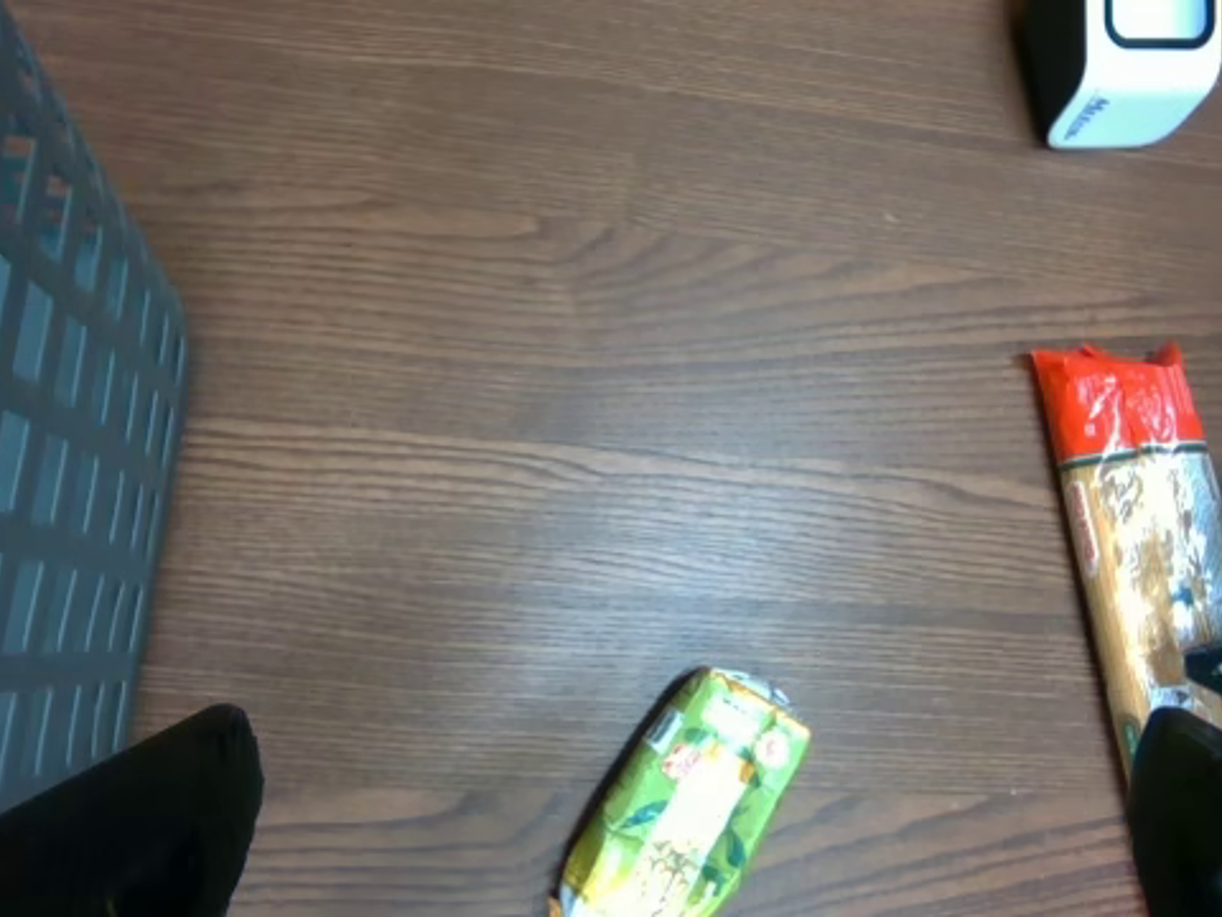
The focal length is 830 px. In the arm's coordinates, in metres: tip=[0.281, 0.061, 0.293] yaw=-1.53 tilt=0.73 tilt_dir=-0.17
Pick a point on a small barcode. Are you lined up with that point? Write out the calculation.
Small barcode: pixel (663, 734)
Spot straight below the gripper: (556, 691)
Offset right in the picture ≈ 0.045 m
Offset up in the picture ≈ -0.017 m
Picture right, in the arm's axes = (cos(yaw), sin(yaw)) = (cos(-1.53), sin(-1.53)) = (0.041, -0.999)
Picture up, in the arm's axes = (-sin(yaw), cos(yaw)) = (0.999, 0.041)
Move = offset right · picture right + offset up · picture up = 0.045 · (0.041, -0.999) + (-0.017) · (0.999, 0.041) = (-0.015, -0.046) m
New position = tip + move = (0.281, 0.061) + (-0.015, -0.046) = (0.266, 0.015) m
Distance to move = √((-0.015)² + (-0.046)²) = 0.048 m
Lined up (within 0.02 m)? 0.048 ≥ 0.02, so no
